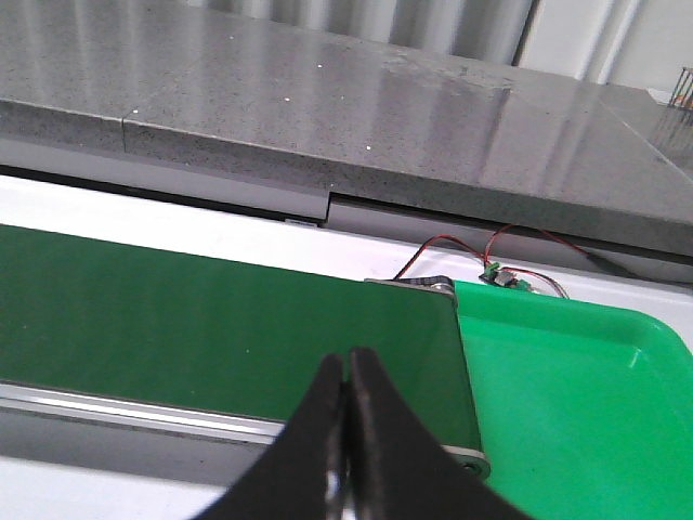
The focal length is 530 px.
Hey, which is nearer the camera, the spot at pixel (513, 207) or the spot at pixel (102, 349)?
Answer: spot at pixel (102, 349)
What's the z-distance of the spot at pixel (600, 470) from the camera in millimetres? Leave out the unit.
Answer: 400
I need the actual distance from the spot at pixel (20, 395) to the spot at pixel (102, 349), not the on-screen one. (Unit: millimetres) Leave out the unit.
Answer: 50
